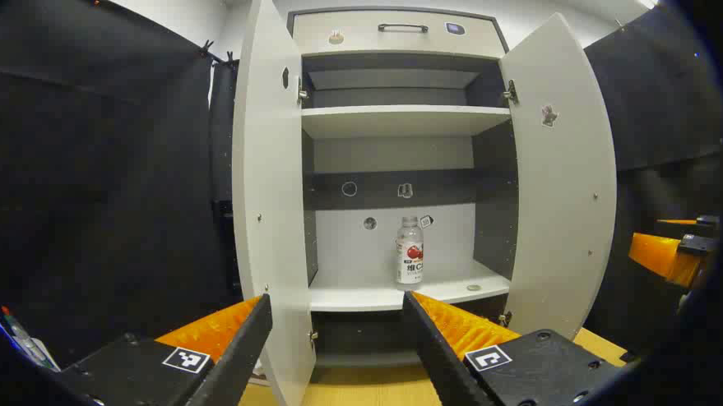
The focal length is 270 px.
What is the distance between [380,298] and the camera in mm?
541

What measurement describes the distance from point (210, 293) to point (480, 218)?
3.496 feet

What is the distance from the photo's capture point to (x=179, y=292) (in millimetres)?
761

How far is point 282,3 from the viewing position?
50.06 inches

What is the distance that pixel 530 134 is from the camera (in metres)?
0.43

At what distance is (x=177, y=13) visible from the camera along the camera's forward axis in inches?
33.15

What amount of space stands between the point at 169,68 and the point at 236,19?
3.679ft

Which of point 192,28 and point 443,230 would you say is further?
point 192,28

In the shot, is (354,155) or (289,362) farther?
(354,155)

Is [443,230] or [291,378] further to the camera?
[443,230]

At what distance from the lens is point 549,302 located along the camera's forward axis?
1.217ft

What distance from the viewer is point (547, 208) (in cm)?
40.6

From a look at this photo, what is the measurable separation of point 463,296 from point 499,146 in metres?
0.40

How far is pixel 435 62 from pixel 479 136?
280mm

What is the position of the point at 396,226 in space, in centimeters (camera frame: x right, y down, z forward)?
(9.9, 7.7, 75.7)

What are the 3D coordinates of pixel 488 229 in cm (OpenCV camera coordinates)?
(34.9, 8.8, 66.9)

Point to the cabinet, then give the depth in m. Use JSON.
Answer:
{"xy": [396, 34], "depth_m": 0.453}

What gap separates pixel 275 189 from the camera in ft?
1.07
